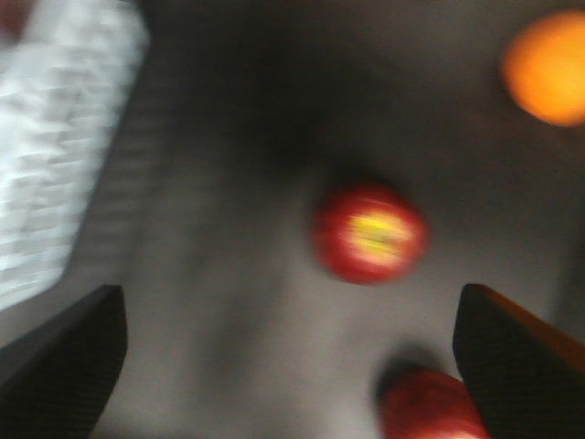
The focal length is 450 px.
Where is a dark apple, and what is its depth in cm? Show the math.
Location: (370, 233)
Endpoints: (336, 275), (398, 195)
Size in pixels = √((398 − 336)² + (275 − 195)²) = 101 px
Physical size ≈ 7.0 cm
Distance from the camera = focal length × physical size / size in pixels = 450 × 7.0 / 101 = 31.2 cm
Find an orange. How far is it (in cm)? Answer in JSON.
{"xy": [543, 61], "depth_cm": 34.4}
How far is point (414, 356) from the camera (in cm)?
36.7
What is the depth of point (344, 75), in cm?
38.0
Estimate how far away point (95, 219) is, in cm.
35.6
